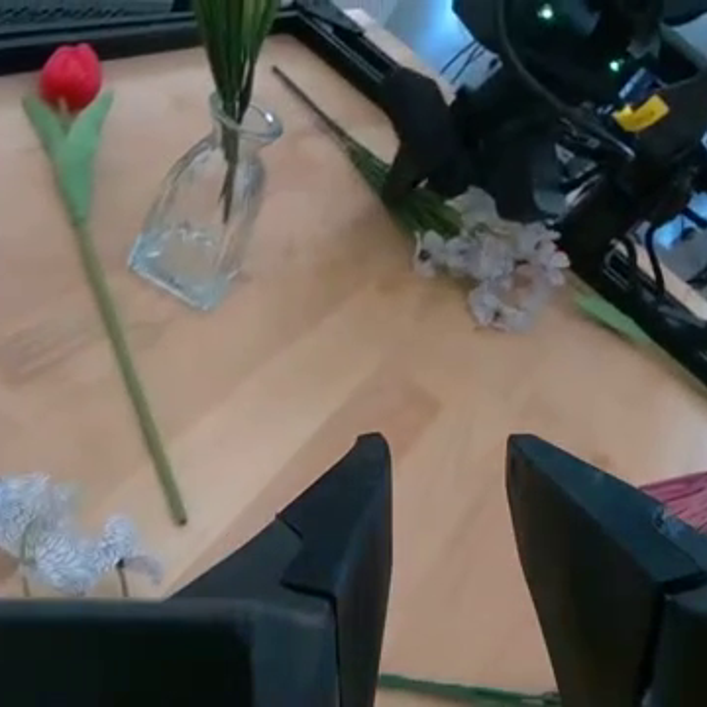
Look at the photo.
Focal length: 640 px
How far is it, along the gripper's heading, from the fingertips to the red tulip at (x=73, y=67), in m? Answer in JSON.
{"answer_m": 0.343}

Fingertips to the green stem at (x=91, y=262): how far, in m? Answer in JSON.
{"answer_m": 0.308}

vertical offset of the red tulip at (x=73, y=67) from the tool axis in the gripper's frame, in m? Answer in JSON. Positive means up.
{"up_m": 0.093}

does the tool need to go right to center on the red tulip at (x=73, y=67)
Answer in JSON.
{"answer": false}

